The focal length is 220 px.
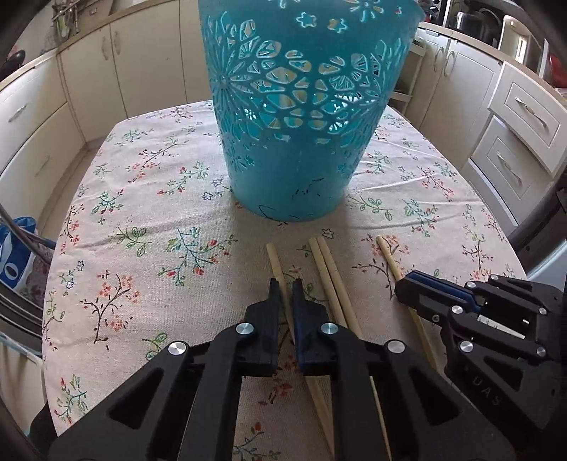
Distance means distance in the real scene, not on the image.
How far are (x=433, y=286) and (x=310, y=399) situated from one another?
0.10 metres

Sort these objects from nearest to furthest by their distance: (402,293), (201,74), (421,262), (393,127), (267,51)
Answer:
1. (267,51)
2. (402,293)
3. (421,262)
4. (393,127)
5. (201,74)

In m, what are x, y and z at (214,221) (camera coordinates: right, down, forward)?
(-0.050, -0.007, 0.157)

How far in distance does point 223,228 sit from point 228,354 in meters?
0.10

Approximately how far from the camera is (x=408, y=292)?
0.12 m

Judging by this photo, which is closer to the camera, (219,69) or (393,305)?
(219,69)

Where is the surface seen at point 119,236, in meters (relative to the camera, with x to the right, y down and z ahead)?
(-0.129, 0.005, 0.138)

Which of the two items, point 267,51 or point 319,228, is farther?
point 319,228

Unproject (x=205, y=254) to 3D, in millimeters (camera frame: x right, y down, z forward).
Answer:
(-51, 16, 140)

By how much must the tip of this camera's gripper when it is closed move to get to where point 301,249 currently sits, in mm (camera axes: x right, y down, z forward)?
(14, -22, 19)

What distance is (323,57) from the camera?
0.06 meters

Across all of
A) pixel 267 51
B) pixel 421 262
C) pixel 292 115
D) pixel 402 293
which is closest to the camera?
pixel 267 51

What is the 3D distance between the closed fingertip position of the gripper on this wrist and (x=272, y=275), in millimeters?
10

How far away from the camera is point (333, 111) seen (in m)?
0.09

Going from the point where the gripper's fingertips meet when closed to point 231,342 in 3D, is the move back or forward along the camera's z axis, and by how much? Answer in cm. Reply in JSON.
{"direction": "back", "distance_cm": 5.9}

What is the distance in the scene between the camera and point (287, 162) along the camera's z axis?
115 mm

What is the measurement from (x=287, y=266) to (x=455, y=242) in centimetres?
16.7

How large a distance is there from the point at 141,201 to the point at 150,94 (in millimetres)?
1086

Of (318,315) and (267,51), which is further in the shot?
(318,315)

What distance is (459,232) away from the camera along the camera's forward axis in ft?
0.56

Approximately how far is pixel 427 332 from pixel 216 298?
0.14 meters

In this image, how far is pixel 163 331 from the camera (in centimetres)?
10.5

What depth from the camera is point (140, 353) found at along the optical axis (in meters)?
0.09

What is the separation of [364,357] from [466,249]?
0.600 feet

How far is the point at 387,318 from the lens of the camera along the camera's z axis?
0.12 m

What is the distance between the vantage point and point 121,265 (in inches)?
4.92

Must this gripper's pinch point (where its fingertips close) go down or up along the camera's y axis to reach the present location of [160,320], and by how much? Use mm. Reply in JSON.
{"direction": "down", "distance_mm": 19}
